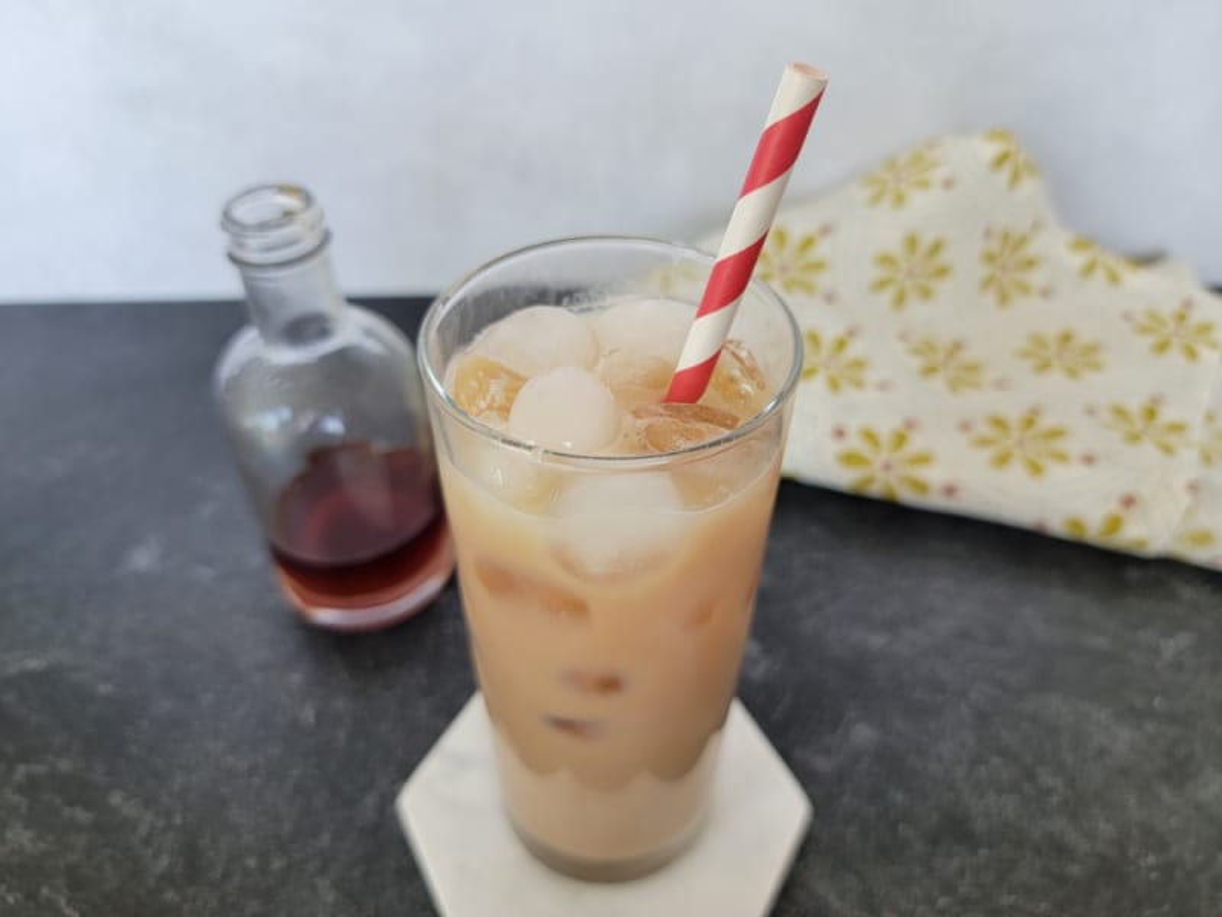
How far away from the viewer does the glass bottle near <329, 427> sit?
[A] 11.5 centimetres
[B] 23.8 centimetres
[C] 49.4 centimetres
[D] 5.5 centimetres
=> C
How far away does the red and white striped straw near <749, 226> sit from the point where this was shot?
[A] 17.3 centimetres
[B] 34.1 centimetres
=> B
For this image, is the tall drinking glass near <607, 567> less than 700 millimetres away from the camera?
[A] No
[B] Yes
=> B
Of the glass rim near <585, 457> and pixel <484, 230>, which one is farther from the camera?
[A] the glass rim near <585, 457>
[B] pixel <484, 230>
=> B
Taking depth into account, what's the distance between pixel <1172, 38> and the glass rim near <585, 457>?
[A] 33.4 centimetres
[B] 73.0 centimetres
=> A
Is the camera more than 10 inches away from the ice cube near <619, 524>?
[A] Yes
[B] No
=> A
